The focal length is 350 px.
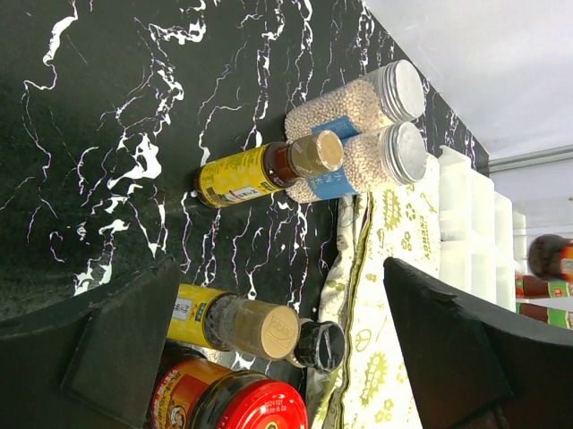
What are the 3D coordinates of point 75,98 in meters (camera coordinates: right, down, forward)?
(-0.164, -0.092, 0.267)

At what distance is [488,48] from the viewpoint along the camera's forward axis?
0.63 meters

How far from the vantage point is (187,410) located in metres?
0.21

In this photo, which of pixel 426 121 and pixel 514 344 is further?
pixel 426 121

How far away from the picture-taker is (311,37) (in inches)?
18.64

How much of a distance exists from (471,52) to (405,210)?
0.35m

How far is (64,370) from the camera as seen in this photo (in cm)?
7.0

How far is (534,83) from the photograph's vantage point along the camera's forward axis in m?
0.69

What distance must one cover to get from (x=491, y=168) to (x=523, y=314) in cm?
44.0

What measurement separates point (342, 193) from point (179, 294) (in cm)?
19.9

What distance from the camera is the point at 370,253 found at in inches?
17.23

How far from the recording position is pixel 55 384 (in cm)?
6.7

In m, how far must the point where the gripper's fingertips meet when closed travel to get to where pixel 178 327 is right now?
0.12

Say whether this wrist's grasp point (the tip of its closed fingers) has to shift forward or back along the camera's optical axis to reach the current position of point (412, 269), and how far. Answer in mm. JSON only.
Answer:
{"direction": "back", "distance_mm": 24}

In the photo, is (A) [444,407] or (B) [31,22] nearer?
(A) [444,407]

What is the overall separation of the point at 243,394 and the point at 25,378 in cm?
15.3

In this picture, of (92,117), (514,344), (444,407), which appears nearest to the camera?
(514,344)

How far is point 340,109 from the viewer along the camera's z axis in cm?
35.9

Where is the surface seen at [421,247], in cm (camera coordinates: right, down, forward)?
(20.8, 4.6, 54.2)

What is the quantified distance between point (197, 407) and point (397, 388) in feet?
1.16

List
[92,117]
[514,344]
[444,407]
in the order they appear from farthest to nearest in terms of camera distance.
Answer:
[92,117] > [444,407] > [514,344]

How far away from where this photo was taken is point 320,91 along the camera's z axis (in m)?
0.48

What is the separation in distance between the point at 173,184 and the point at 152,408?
0.18 metres

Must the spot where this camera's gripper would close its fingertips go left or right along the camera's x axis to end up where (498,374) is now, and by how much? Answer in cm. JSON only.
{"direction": "right", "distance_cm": 4.5}

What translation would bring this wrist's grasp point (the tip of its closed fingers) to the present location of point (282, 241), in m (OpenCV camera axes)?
(-0.004, 0.008, 0.250)

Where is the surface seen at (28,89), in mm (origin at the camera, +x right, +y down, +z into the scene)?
(-185, -92, 247)
